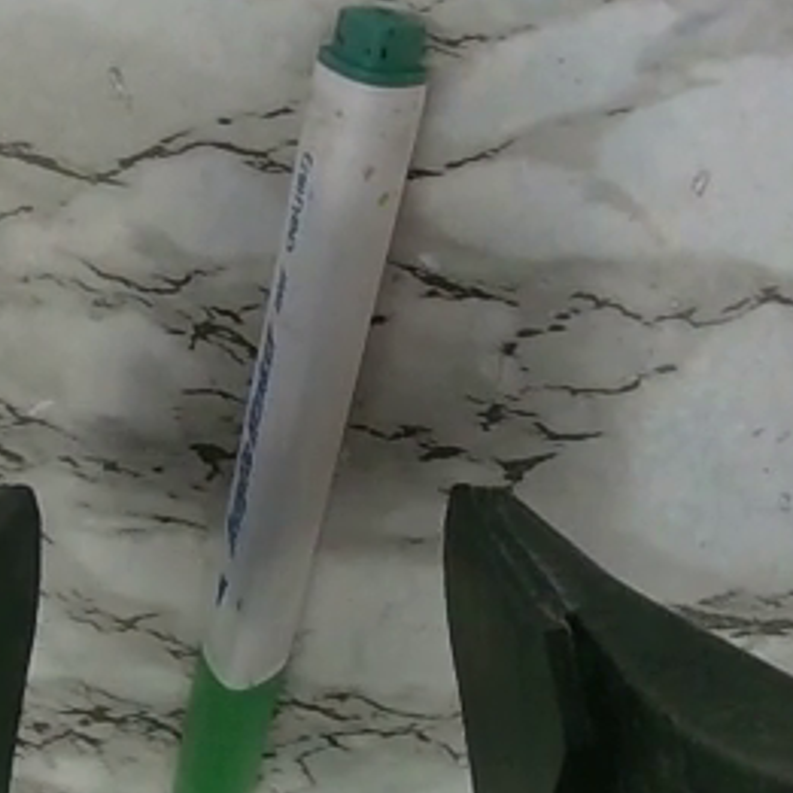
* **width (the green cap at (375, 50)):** 0.011 meters
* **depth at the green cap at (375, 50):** 0.134 meters
